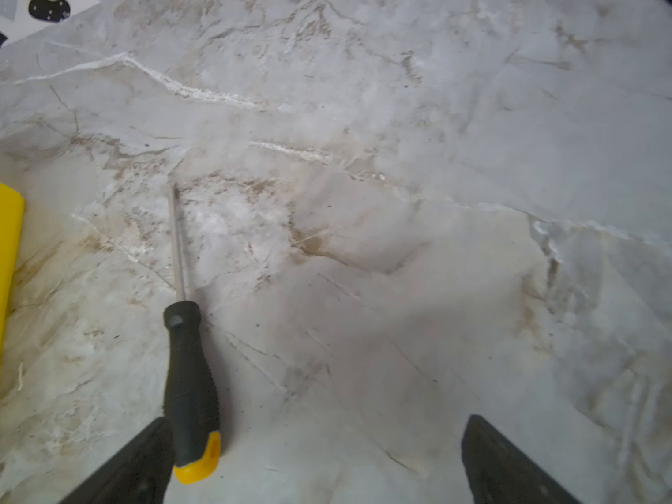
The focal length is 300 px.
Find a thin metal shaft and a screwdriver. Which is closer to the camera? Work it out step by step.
Thin metal shaft: at (173, 199), depth ≈ 22.5 cm
Screwdriver: at (191, 405), depth ≈ 15.2 cm
Depths: 15.2 < 22.5
Answer: screwdriver
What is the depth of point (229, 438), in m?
0.16
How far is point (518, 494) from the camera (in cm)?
6.9
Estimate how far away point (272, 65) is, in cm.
25.7
